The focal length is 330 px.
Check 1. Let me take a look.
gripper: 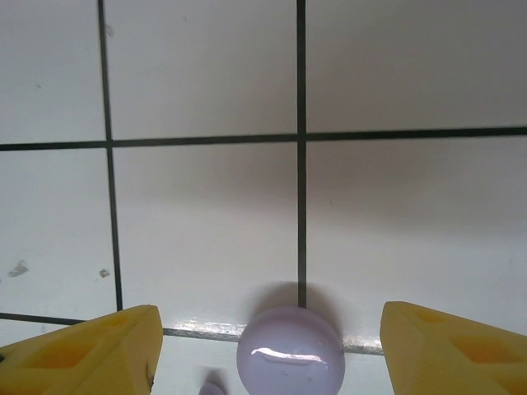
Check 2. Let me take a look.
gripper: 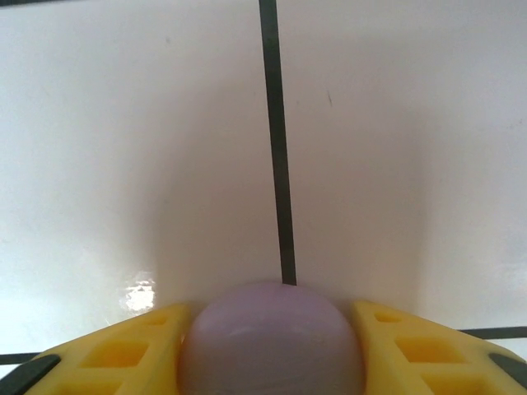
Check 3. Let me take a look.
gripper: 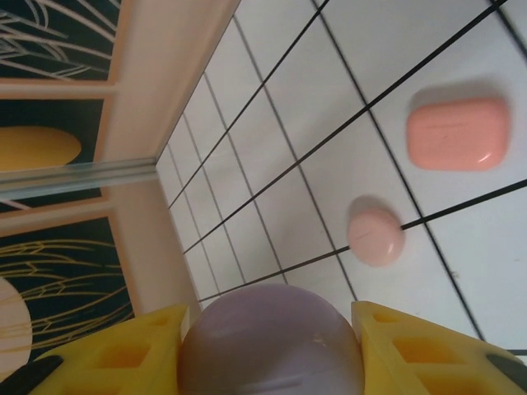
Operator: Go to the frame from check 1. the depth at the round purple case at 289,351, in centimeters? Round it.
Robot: Roughly 15cm
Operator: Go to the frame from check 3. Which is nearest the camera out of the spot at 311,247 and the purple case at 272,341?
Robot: The purple case at 272,341
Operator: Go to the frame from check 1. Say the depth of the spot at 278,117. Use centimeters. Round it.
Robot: Roughly 15cm
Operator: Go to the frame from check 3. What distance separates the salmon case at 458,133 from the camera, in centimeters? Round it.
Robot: Roughly 20cm
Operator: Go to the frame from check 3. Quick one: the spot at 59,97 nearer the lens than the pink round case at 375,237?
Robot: No
